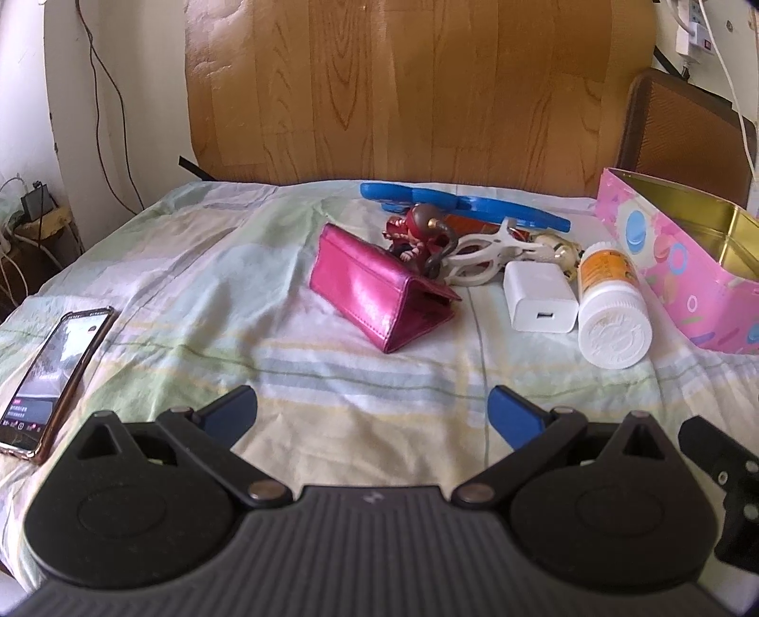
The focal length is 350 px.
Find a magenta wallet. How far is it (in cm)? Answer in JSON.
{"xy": [393, 305], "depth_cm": 20.2}
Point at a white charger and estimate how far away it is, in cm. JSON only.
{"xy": [541, 301], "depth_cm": 21.3}
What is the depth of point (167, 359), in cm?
19.4
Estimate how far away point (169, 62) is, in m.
0.437
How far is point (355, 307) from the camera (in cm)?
22.6
